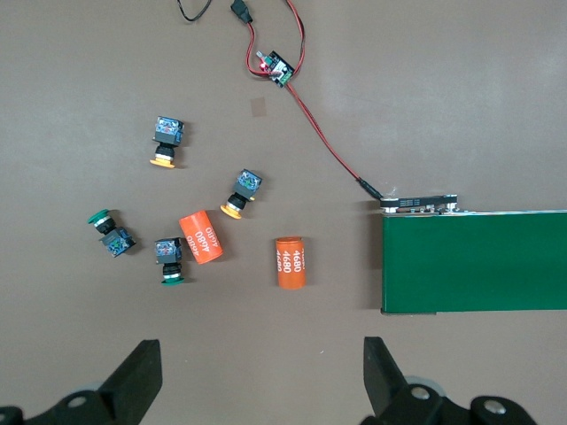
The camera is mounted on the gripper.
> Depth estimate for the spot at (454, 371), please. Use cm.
60.2
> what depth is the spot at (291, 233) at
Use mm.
586
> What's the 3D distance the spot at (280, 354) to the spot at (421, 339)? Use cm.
25.0
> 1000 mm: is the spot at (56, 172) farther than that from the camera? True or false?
False
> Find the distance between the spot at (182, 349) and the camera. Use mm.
625
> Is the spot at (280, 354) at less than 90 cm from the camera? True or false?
True
